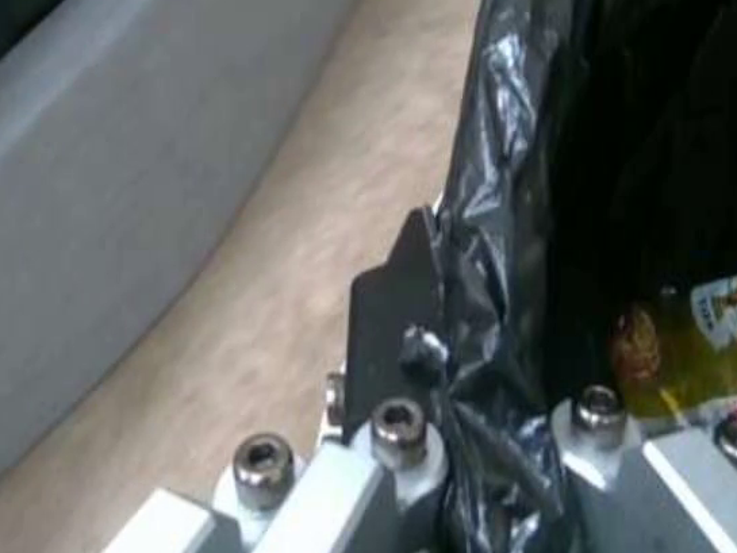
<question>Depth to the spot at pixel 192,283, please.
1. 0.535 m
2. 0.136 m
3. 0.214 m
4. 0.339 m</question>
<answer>1. 0.535 m</answer>
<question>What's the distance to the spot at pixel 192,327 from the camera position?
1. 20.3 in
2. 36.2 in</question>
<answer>1. 20.3 in</answer>
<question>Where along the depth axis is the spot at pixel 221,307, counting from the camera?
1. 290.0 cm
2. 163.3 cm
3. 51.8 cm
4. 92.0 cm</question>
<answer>3. 51.8 cm</answer>
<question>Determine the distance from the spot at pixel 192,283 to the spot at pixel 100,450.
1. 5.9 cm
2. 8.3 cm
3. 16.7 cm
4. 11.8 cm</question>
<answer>4. 11.8 cm</answer>
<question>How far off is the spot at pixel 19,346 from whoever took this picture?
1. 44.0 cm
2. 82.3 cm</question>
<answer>1. 44.0 cm</answer>
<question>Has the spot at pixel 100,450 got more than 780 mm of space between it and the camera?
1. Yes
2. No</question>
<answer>2. No</answer>
